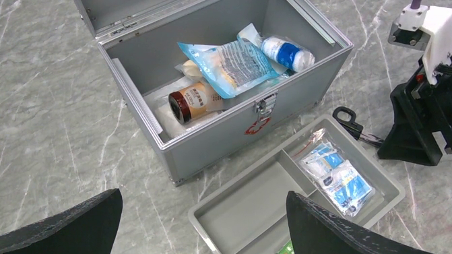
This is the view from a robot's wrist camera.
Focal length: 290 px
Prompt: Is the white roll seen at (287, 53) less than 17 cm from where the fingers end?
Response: no

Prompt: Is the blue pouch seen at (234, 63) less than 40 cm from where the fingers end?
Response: yes

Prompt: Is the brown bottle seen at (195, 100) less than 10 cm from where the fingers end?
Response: no

